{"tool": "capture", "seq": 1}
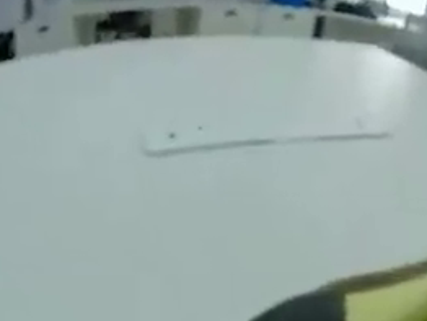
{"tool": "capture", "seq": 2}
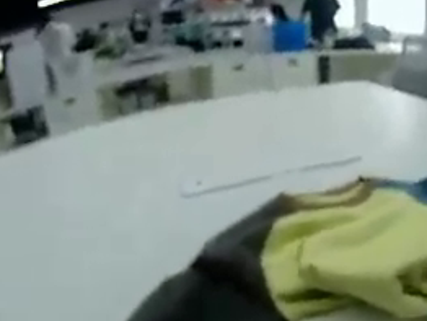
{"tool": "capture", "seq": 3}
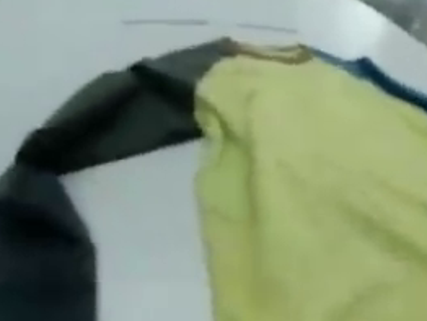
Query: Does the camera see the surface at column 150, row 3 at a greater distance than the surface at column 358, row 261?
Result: yes
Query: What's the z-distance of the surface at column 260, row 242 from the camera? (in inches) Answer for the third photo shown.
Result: ~8.2 inches
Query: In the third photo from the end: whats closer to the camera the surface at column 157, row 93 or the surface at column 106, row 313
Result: the surface at column 106, row 313
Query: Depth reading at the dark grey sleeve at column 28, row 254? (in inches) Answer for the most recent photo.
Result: ~7.1 inches
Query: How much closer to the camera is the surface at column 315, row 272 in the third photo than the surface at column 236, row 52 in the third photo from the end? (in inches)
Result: 20.6 inches
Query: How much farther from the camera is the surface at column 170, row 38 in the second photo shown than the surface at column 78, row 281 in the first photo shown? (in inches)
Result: 205.1 inches
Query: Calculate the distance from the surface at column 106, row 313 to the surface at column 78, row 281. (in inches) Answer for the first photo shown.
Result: ~1.3 inches
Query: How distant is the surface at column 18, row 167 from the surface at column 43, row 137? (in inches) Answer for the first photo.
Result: ~2.4 inches
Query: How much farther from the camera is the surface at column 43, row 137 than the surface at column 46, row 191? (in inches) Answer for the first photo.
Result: ~3.6 inches
